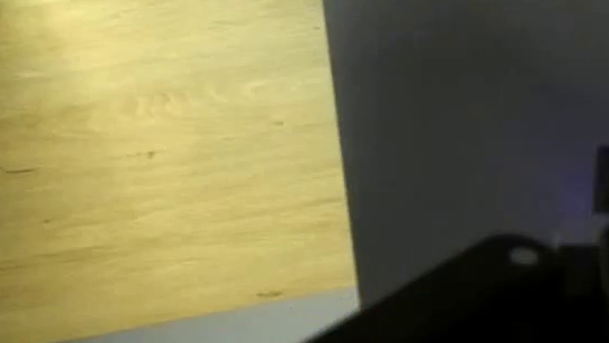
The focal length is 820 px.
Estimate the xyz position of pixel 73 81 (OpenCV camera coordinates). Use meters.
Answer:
(-0.196, -0.080, 0.768)

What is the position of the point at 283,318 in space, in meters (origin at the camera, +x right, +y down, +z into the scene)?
(-0.023, 0.185, 1.067)

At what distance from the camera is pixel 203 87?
2.566 feet

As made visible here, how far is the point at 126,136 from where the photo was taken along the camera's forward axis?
2.684 ft

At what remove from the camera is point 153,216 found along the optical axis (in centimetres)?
89.2

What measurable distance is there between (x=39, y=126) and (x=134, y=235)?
0.16 meters

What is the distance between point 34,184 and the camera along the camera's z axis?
84.9 cm

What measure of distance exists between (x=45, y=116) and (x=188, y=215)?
6.98 inches

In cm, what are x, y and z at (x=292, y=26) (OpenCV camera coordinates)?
(-1.0, -12.9, 74.0)

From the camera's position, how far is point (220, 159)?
0.84m

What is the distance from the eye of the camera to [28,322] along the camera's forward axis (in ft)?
3.26

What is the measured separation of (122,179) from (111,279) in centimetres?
15.2

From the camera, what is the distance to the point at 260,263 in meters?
0.96

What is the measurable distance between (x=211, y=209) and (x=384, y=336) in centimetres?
79.8

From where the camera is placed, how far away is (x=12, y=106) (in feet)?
2.57

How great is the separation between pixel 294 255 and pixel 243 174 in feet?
0.46

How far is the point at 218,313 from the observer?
102.4 cm
